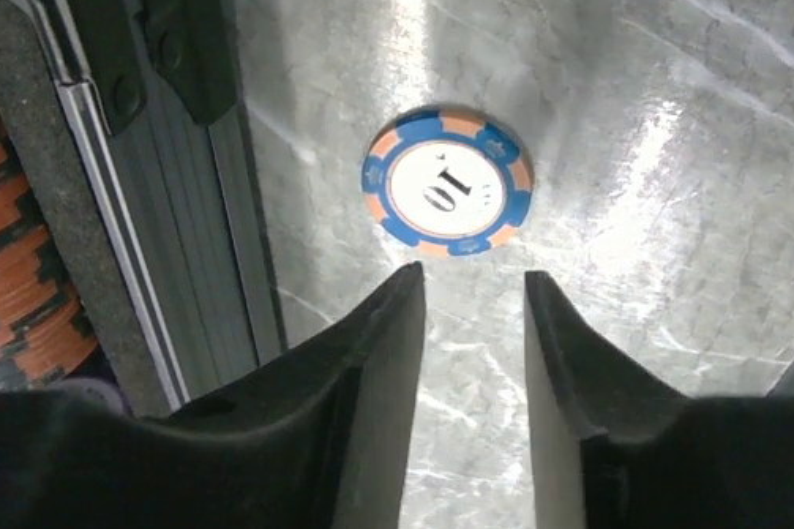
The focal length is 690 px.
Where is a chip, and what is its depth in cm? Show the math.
Pixel: (449, 177)
Endpoints: (362, 181), (532, 181)
Span in pixels = 532 - 362 = 170 px
Physical span ≈ 4.0 cm
Distance = focal length * physical span / span in pixels = 690 * 4.0 / 170 = 16.2 cm
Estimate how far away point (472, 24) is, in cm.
14.0
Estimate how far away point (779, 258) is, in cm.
16.9
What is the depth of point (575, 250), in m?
0.17
